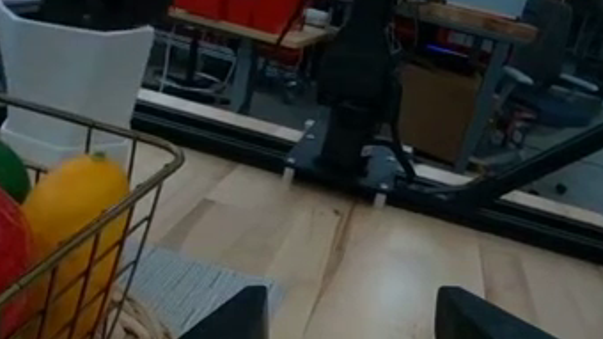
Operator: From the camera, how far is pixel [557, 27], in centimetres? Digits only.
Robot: 318.9
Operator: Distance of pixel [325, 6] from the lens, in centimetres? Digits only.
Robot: 248.0
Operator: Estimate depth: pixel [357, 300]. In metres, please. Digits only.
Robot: 0.459
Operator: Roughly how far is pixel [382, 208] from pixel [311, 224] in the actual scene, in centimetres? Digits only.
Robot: 10.9
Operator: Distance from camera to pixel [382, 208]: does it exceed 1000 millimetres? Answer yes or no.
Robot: No.
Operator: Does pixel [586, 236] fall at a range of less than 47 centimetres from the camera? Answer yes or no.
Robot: No.
